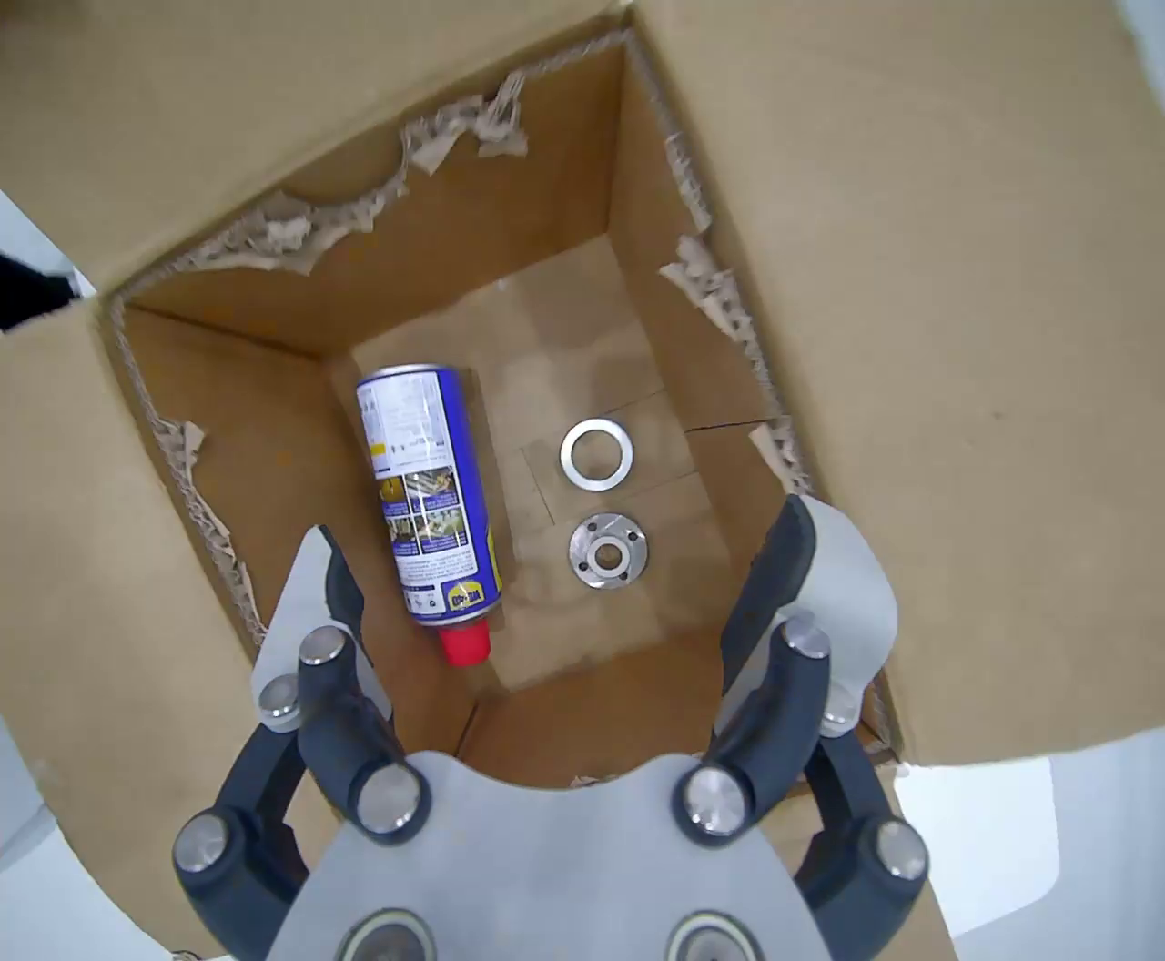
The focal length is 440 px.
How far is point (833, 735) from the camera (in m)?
0.077
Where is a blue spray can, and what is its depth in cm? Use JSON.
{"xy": [426, 492], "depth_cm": 26.1}
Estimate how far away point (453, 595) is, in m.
0.267
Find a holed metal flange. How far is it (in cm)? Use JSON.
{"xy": [609, 551], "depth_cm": 32.2}
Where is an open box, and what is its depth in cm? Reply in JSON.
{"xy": [908, 318], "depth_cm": 13.4}
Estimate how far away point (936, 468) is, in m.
0.140
